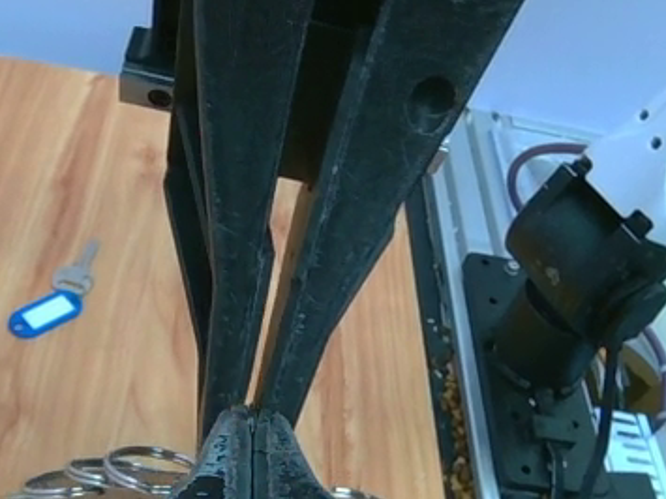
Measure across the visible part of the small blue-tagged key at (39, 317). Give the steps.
Real size: about 4.7 cm
Opposite edges: (11, 331), (80, 297)
Size in pixels = sqrt((80 - 11)^2 + (331 - 297)^2) = 77 px
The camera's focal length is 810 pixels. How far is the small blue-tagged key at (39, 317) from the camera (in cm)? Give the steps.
Depth = focal length * real size / size in pixels = 810 * 4.7 / 77 = 49.4 cm
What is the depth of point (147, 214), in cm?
57.9
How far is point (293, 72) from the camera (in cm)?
13.3
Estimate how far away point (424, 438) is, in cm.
49.9
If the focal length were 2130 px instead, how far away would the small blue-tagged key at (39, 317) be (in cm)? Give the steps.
Depth = focal length * real size / size in pixels = 2130 * 4.7 / 77 = 130.0 cm
